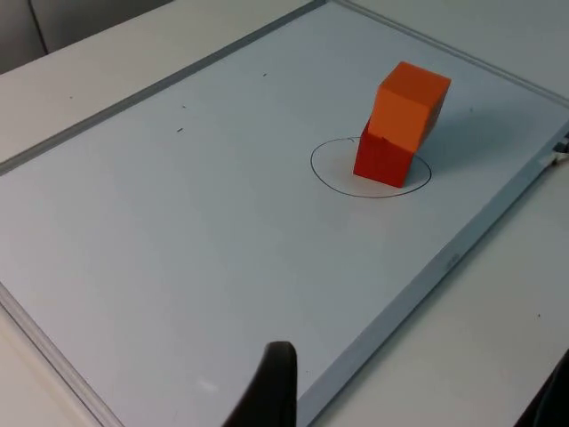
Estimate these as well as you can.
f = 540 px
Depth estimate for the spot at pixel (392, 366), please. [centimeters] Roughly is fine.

42 cm

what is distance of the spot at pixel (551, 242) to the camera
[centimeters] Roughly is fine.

50 cm

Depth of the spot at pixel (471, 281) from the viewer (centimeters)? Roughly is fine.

47 cm

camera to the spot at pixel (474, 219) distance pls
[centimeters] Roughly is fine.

51 cm

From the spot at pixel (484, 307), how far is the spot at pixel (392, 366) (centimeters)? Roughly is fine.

10 cm

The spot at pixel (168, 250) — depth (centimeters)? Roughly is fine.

48 cm

